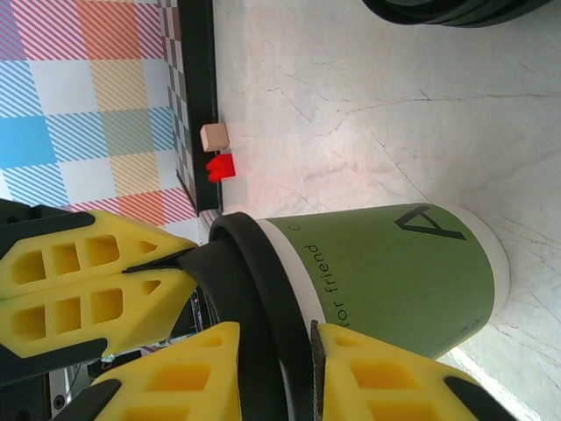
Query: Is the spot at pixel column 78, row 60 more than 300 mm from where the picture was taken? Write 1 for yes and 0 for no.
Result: 1
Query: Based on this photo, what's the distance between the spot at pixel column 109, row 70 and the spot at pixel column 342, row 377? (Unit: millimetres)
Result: 681
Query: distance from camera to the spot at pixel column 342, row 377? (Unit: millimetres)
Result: 63
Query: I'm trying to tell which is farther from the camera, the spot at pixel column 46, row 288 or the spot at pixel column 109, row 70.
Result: spot at pixel column 109, row 70
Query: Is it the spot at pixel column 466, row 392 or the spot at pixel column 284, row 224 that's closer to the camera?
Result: spot at pixel column 466, row 392
